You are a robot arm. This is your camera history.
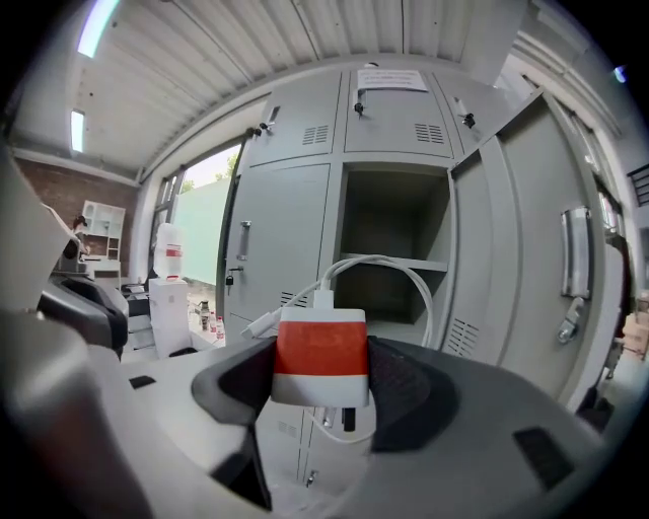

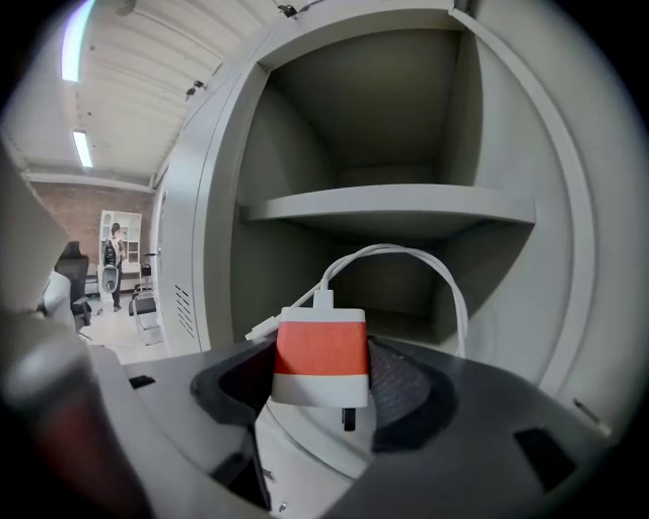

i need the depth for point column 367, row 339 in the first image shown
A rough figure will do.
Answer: Maybe 86 mm.
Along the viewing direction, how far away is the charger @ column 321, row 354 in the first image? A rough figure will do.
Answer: That's 78 mm.
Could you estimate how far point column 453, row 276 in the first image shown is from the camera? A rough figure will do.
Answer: About 248 mm from the camera.
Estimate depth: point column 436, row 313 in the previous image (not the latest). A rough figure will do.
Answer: Around 328 mm.
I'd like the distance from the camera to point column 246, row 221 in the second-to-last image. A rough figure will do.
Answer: Maybe 387 mm.
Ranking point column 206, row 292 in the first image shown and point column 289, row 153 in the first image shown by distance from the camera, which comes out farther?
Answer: Point column 206, row 292 in the first image shown is the more distant one.
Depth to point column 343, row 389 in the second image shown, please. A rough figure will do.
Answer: It's roughly 69 mm from the lens.
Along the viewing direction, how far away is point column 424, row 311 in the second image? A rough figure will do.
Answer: About 382 mm from the camera.
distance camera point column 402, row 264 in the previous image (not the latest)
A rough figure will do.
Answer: Roughly 327 mm.
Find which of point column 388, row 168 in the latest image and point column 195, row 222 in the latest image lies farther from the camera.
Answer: Point column 388, row 168 in the latest image, I'd say.
